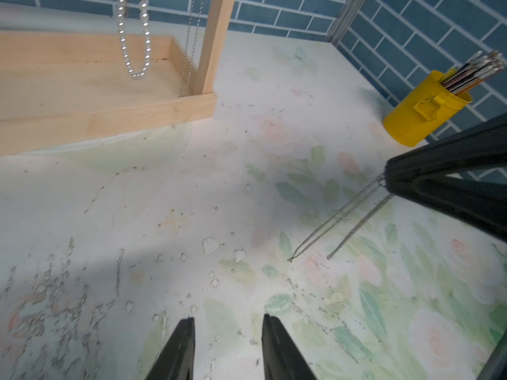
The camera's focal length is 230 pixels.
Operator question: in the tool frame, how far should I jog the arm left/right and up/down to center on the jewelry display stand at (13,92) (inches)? Left by 10.1 in / up by 2.6 in
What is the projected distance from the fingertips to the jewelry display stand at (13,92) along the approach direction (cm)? About 23.0 cm
